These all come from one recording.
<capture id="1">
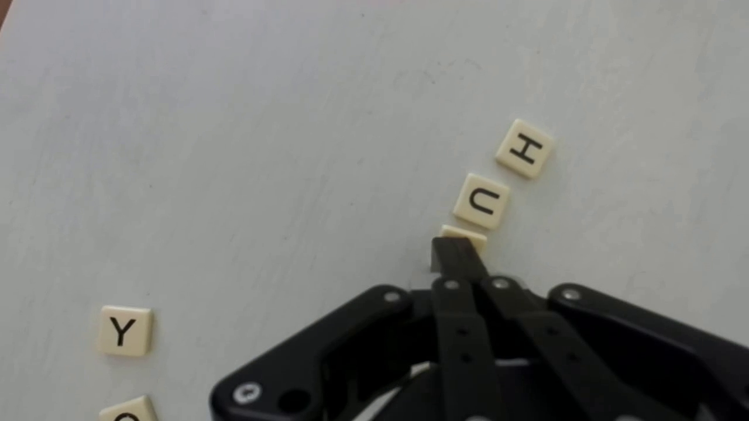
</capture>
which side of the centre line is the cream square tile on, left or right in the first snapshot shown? Right
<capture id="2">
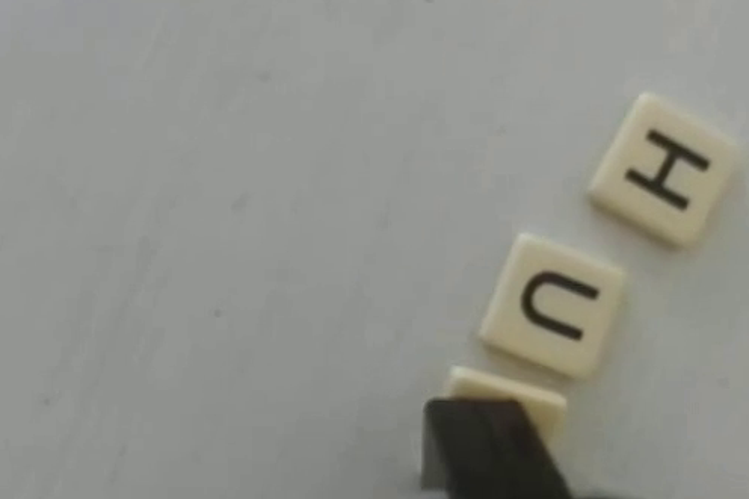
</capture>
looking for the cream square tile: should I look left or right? Right
